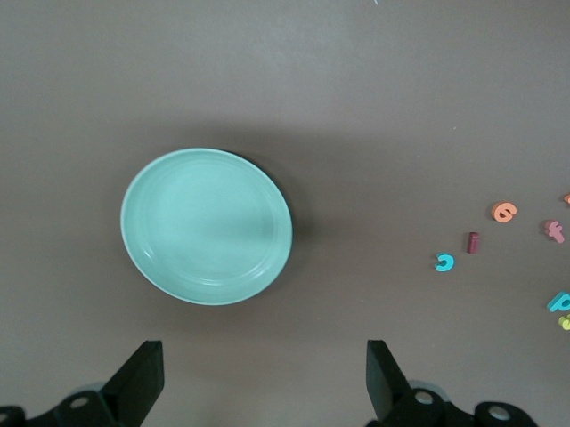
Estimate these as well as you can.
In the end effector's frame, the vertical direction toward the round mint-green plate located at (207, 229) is up.
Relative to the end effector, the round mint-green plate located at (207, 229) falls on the left.
